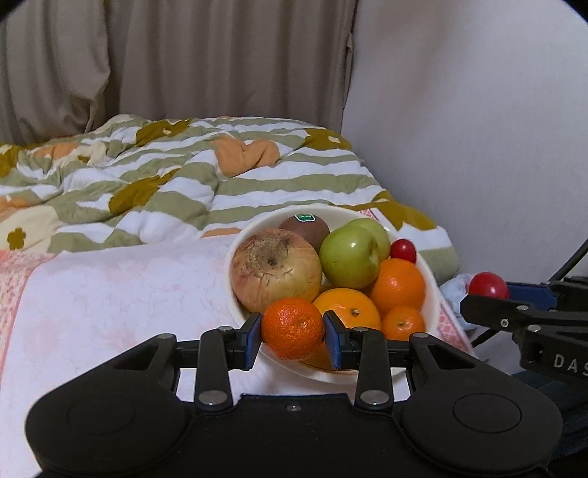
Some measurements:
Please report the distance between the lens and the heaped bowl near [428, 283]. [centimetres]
~24.8 centimetres
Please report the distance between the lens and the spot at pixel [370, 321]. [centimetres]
~18.9 centimetres
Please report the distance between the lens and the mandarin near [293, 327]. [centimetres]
~13.1 centimetres
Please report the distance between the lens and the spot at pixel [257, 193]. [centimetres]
~70.4 centimetres
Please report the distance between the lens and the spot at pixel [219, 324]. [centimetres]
~22.5 centimetres
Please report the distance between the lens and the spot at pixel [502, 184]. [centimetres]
~52.2 centimetres
